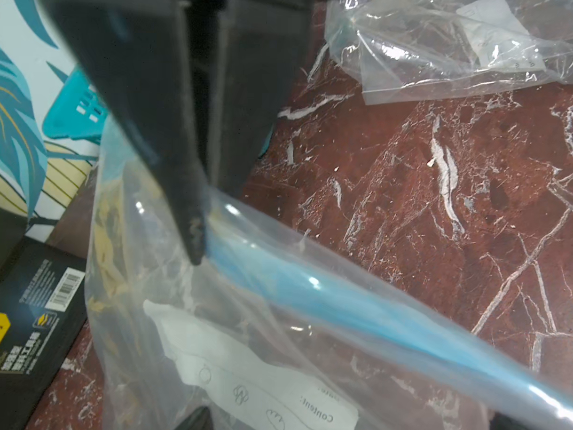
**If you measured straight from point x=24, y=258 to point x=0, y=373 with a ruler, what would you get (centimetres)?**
~11 centimeters.

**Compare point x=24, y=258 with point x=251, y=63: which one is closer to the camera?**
Point x=251, y=63.

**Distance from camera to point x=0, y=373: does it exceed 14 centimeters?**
Yes.

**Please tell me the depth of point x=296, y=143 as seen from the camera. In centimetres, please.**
~39 centimeters.

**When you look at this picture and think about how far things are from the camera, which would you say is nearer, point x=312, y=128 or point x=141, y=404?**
Point x=141, y=404.

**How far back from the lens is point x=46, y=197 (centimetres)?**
~56 centimeters.

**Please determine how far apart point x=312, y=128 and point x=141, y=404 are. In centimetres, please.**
~32 centimeters.

